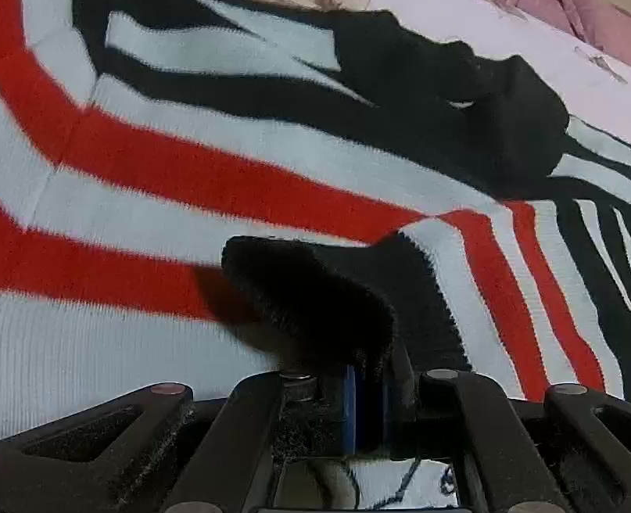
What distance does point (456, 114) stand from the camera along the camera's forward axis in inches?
9.56

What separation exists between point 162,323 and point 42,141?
5.9 cm

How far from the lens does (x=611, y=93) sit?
378 millimetres

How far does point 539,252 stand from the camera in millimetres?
210

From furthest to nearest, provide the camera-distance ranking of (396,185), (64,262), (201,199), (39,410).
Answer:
(396,185)
(201,199)
(64,262)
(39,410)

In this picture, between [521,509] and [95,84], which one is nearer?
[521,509]

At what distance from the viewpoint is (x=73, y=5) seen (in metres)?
0.170

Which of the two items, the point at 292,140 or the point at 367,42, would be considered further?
the point at 367,42

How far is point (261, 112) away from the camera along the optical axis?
0.183m

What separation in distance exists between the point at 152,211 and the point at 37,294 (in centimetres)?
3.9

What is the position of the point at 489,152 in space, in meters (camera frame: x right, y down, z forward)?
(0.074, -0.044, 0.240)

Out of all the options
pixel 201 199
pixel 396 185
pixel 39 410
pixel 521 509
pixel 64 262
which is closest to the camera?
pixel 521 509

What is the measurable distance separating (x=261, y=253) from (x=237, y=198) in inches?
1.41

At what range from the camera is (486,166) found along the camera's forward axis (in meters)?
0.233

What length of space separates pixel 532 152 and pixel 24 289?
0.723 ft

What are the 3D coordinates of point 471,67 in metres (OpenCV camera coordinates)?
(0.074, -0.091, 0.267)

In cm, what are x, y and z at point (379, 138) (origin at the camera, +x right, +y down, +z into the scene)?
(2.2, -4.1, 20.3)

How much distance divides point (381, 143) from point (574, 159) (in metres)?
0.132

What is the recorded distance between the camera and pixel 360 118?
203mm

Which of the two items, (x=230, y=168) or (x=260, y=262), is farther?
(x=230, y=168)

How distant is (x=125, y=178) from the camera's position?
15.0 cm

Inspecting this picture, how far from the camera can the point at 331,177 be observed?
0.183 metres

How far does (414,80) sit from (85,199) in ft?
0.497
